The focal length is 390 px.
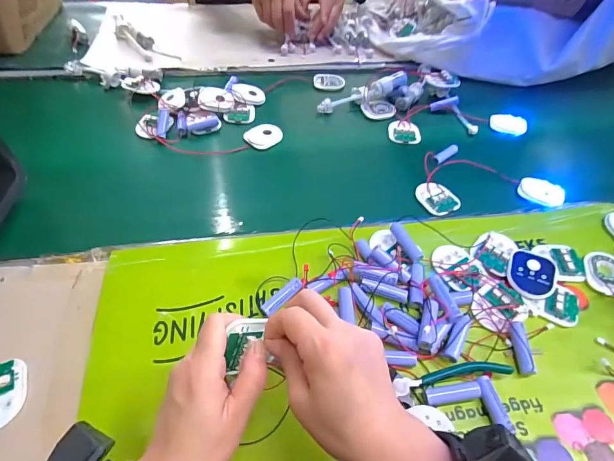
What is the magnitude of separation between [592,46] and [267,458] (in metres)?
0.887

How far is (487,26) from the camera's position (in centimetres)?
72.5

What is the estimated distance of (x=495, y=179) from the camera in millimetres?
569

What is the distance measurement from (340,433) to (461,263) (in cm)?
26.8

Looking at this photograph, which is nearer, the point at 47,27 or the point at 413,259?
the point at 413,259

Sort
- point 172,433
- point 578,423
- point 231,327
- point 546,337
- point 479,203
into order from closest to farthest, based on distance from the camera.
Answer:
point 172,433, point 231,327, point 578,423, point 546,337, point 479,203

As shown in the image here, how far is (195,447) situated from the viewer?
249 mm

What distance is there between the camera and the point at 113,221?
0.606 m

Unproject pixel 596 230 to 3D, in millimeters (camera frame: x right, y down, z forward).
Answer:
(374, -1, 504)

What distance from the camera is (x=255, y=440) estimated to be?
0.323 meters

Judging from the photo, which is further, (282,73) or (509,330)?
(282,73)

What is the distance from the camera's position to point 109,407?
0.338 meters

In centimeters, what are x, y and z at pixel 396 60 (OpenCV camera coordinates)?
(18.9, -35.9, 80.8)

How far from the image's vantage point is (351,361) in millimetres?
245

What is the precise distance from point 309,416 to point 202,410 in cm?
7.0

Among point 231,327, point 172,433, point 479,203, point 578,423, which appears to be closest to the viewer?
point 172,433

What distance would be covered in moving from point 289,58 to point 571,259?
2.019 ft

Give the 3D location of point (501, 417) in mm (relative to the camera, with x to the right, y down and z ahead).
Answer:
(165, 159, 336)

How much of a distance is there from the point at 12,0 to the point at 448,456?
37.16 inches

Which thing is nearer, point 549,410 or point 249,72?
point 549,410

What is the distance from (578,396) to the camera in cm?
36.5

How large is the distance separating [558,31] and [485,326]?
65.8 centimetres

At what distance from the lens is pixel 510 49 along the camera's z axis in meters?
0.744
